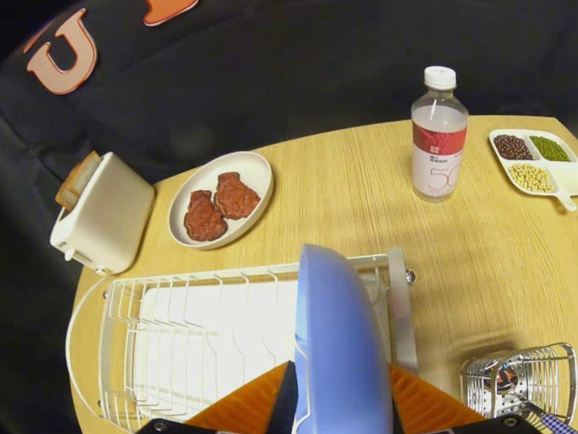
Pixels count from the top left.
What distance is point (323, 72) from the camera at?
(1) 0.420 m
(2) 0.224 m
1

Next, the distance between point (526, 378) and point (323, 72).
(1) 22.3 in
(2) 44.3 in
1

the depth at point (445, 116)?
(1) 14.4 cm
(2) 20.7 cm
2

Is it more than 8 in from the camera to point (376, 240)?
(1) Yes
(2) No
1

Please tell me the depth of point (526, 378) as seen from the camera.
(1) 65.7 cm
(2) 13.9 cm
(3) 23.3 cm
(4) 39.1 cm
2

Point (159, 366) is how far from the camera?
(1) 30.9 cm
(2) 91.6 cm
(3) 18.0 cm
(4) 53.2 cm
1

